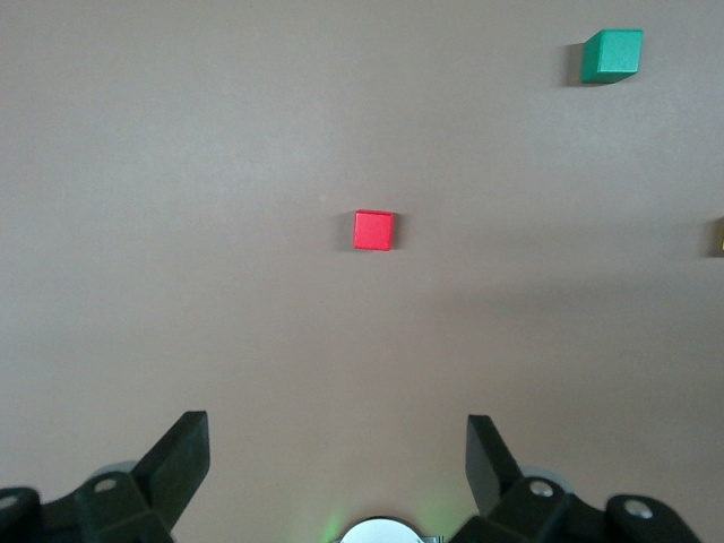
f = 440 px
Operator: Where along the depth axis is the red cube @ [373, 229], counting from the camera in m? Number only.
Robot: 0.591
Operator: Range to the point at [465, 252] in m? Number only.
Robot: 0.637
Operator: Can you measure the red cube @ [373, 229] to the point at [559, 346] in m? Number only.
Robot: 0.333
